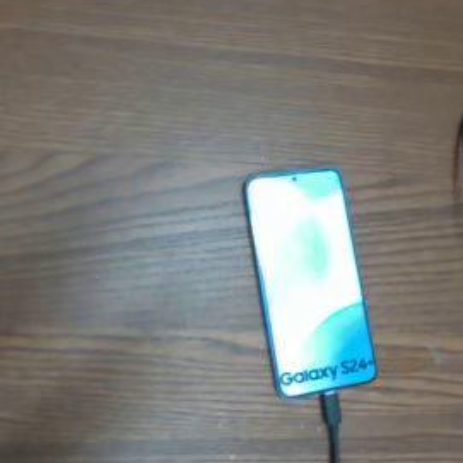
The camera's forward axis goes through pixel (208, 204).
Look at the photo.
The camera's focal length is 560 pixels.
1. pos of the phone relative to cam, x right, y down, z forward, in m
(0.066, 0.004, 0.403)
